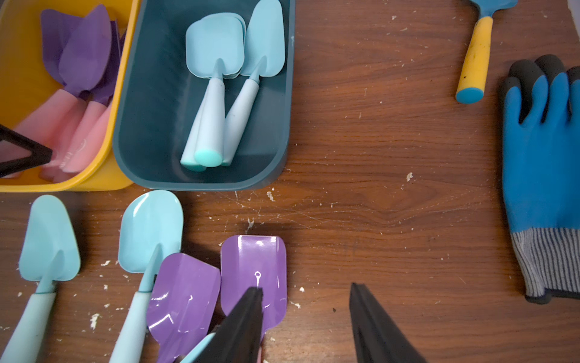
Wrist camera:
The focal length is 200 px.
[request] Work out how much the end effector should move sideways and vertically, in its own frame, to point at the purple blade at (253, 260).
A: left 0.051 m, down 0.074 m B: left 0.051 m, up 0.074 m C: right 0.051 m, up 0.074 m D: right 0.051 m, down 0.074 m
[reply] A
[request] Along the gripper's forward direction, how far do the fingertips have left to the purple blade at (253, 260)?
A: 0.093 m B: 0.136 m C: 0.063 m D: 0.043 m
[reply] A
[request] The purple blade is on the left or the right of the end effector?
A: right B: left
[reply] B
